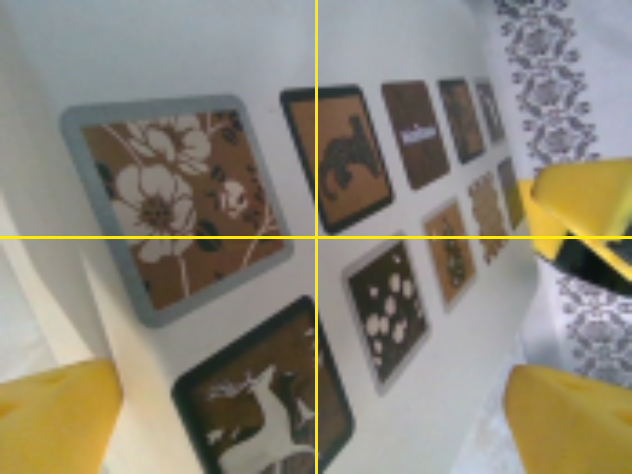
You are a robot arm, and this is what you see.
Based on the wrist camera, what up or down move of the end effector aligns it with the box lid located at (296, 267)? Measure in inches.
Nudge it 1.1 inches up.
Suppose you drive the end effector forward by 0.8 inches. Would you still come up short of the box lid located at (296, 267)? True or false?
false
